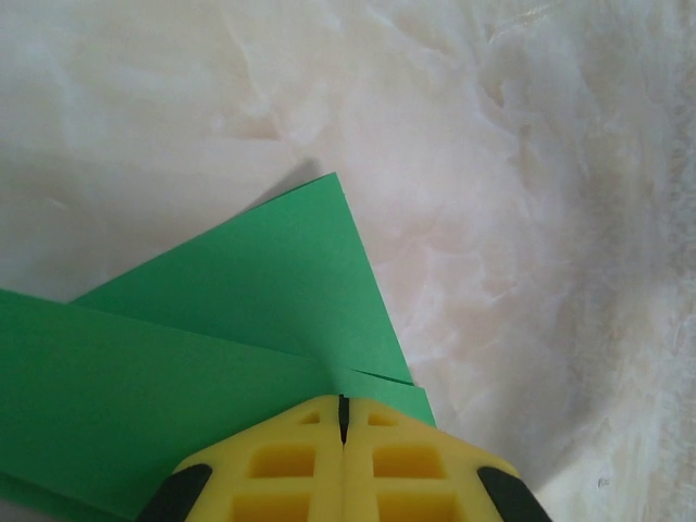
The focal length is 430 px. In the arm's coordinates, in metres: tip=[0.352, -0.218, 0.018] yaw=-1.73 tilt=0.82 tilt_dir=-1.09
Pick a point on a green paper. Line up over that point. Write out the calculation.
Green paper: at (278, 277)
Going straight down, the gripper lands at: (331, 415)
Error right in the picture ≈ -0.017 m
Error up in the picture ≈ 0.032 m
Picture right, in the arm's axes = (cos(yaw), sin(yaw)) = (cos(-1.73), sin(-1.73)) = (-0.159, -0.987)
Picture up, in the arm's axes = (-sin(yaw), cos(yaw)) = (0.987, -0.159)
Move = error right * picture right + error up * picture up = -0.017 * (-0.159, -0.987) + 0.032 * (0.987, -0.159) = (0.034, 0.012) m
New position = tip + move = (0.352, -0.218) + (0.034, 0.012) = (0.386, -0.206) m
Distance to move = sqrt(0.034^2 + 0.012^2) = 0.036 m
Lined up before the move (within 0.02 m)? 0.036 >= 0.02, so no
